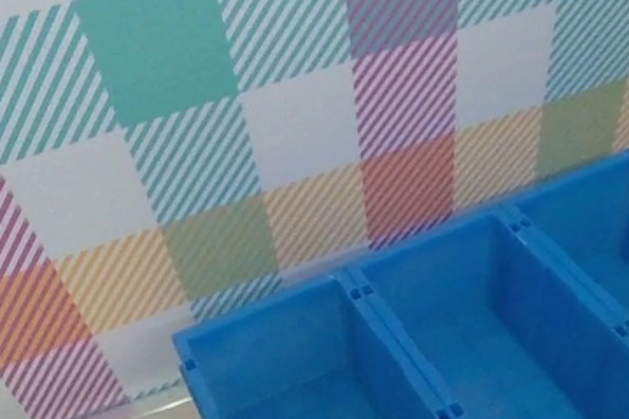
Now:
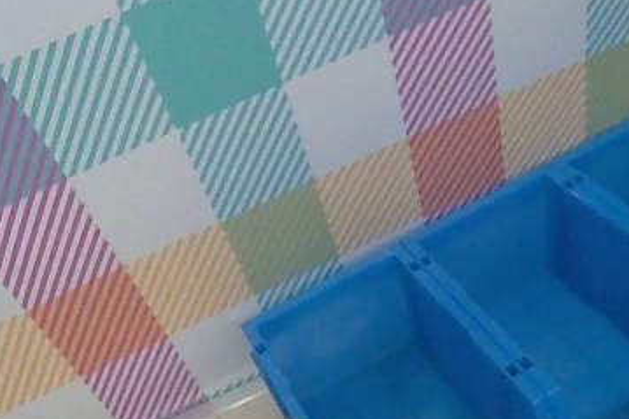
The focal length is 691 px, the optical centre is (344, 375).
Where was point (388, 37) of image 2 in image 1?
[351, 60]
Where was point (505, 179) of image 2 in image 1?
[452, 211]
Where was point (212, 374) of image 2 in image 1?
[137, 376]
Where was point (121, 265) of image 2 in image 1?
[49, 260]
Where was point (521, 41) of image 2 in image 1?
[483, 79]
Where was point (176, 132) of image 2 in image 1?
[120, 130]
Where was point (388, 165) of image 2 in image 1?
[338, 186]
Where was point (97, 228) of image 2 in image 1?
[25, 220]
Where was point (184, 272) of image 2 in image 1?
[116, 273]
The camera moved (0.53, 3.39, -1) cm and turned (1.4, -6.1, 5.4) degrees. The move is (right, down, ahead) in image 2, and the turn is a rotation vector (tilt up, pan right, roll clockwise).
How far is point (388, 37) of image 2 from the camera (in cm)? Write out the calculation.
Same point in image 1: (351, 60)
Lens distortion: small
Corrected for the turn = (351, 60) rotated by (-1.4, 6.1, -5.4) degrees = (396, 76)
Shift in y = 76 - 37 = 39 px
Pixels from centre = 76 - 375 = -299 px
Depth = (focal length * move down - pixels from centre * move ahead) / shift = (691 * 3.39 - (-299) * (-1)) / 39 = (2342.49 - 299) / 39 = 2043.49 / 39 = 52.4 cm
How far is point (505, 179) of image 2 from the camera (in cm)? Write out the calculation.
Same point in image 1: (452, 211)
Lens distortion: small
Corrected for the turn = (452, 211) rotated by (-1.4, 6.1, -5.4) degrees = (512, 212)
Shift in y = 212 - 179 = 33 px
Pixels from centre = 212 - 375 = -163 px
Depth = (focal length * move down - pixels from centre * move ahead) / shift = (691 * 3.39 - (-163) * (-1)) / 33 = (2342.49 - 163) / 33 = 2179.49 / 33 = 66.0 cm
